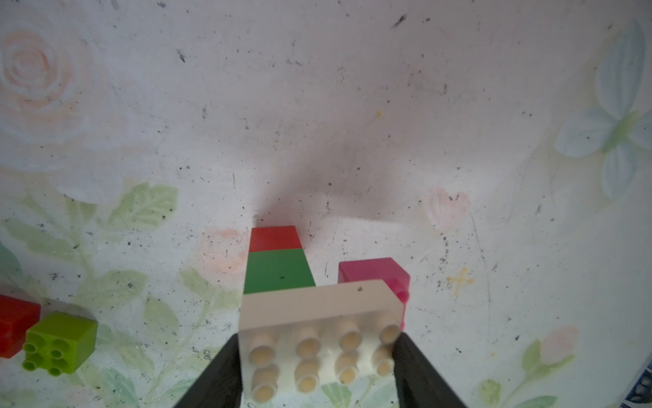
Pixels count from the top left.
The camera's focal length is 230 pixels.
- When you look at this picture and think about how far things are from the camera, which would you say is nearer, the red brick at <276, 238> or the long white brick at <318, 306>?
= long white brick
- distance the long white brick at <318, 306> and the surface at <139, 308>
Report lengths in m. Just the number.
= 0.178
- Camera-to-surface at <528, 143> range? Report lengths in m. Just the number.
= 0.170
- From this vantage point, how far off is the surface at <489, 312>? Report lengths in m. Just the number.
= 0.212
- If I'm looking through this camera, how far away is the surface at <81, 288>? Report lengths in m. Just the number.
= 0.176
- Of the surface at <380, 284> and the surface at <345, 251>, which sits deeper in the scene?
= surface at <345, 251>
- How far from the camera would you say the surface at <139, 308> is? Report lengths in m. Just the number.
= 0.184
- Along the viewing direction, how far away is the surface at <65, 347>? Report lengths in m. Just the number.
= 0.167
